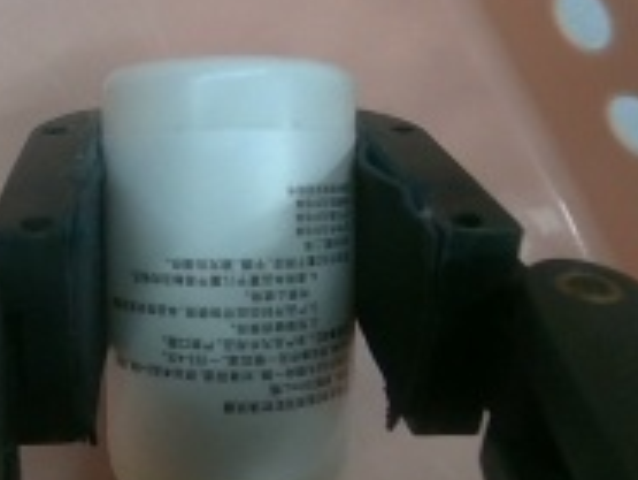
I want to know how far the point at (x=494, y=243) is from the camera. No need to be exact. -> That's 74 millimetres.
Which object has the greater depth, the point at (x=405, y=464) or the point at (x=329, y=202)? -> The point at (x=405, y=464) sits farther back.
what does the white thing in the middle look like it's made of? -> plastic, by the look of it
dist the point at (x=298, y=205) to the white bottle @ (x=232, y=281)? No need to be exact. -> About 11 millimetres apart.
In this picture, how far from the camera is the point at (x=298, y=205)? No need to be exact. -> Depth: 81 millimetres.
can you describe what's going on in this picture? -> a white cylindrical bottle with lines of dark printed text is held between two black gripper jaws. the text looks upside down and is too blurry to read clearly. behind it is a pinkish surface, with a brownish-orange area with pale spots at the top right.
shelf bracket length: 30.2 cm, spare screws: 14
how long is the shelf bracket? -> 30.2 cm
